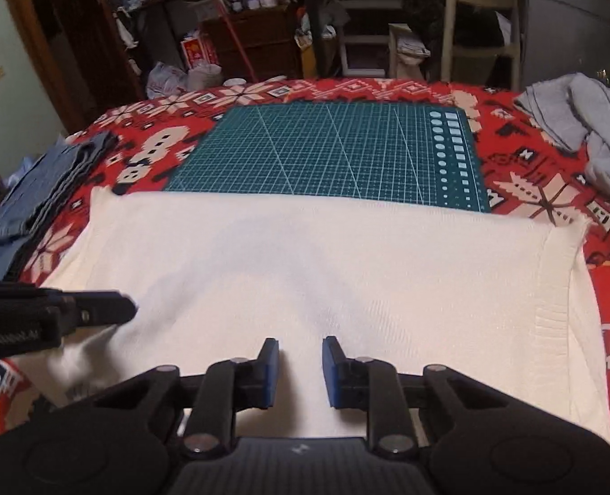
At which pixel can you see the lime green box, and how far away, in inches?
I can't spot any lime green box.
Say which is more distant from the camera: the green cutting mat located at (335,155) or the surface at (187,399). Tell me briefly.
The green cutting mat located at (335,155) is more distant.
What's nearer the camera in this picture, the folded jeans or the surface at (32,394)? Tell me briefly.
The surface at (32,394) is closer.
Estimate the camera's range to the cream sweater located at (312,275). Tell me briefly.
About 7.7 inches from the camera.
